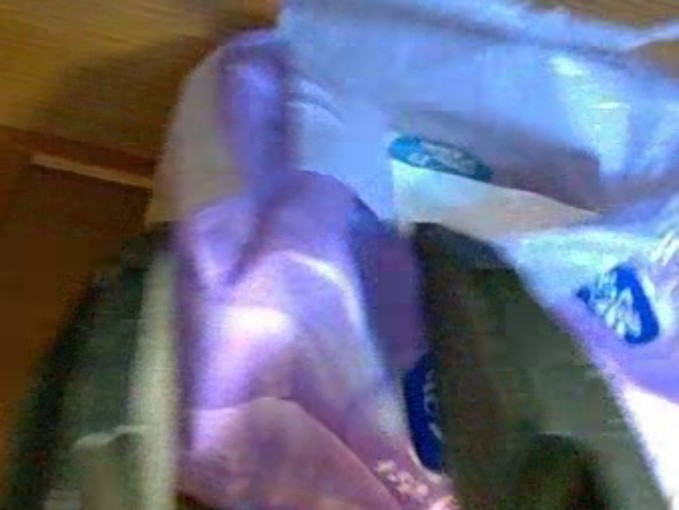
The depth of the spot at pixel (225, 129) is 12.7 centimeters.
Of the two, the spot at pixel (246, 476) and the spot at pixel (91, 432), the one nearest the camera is the spot at pixel (91, 432).
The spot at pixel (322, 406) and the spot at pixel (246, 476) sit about 1.4 centimeters from each other.
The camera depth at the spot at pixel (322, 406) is 10.5 centimeters.
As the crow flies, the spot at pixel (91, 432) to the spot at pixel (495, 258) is 5.9 centimeters.
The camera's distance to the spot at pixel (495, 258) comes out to 10.7 centimeters.
